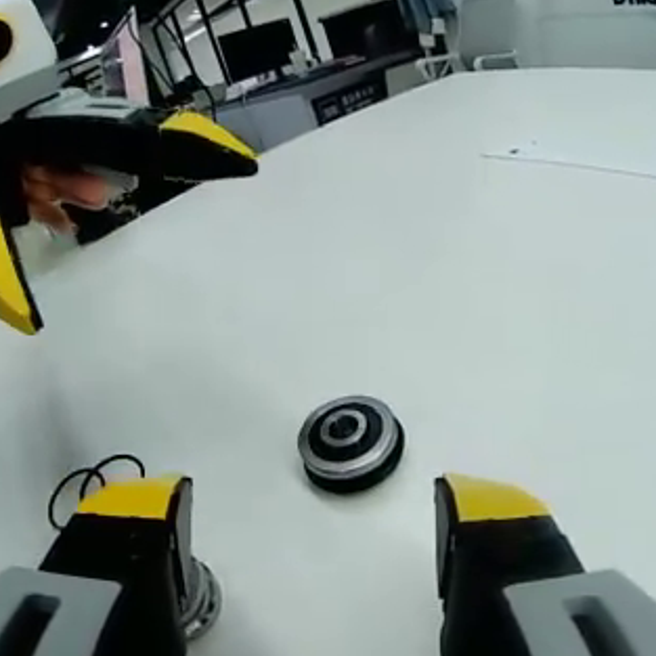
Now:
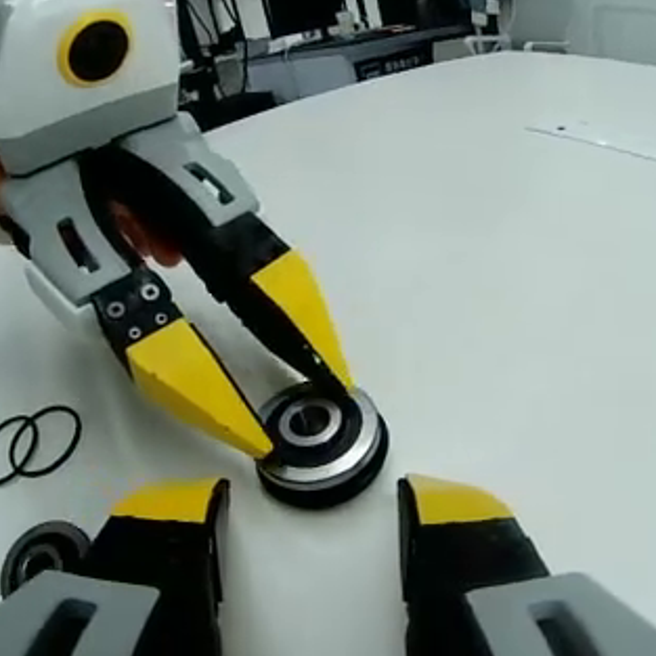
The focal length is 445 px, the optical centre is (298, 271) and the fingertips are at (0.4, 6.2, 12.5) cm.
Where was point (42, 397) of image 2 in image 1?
[99, 449]
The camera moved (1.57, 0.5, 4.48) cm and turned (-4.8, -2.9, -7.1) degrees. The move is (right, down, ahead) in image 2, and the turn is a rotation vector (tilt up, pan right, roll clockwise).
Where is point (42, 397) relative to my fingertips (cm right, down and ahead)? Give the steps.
In image 1: (99, 449)
Lens distortion: too large to triangulate
Estimated depth ≈ 20.2 cm
Right of the camera ≈ -13.6 cm
Down from the camera ≈ 6.7 cm
From the fingertips = (right, down, depth) - fingertips = (-13.6, 6.7, 20.2) - (0.4, 6.2, 12.5) = (-14.0, 0.5, 7.7) cm
Is that point where the fingertips would close? no
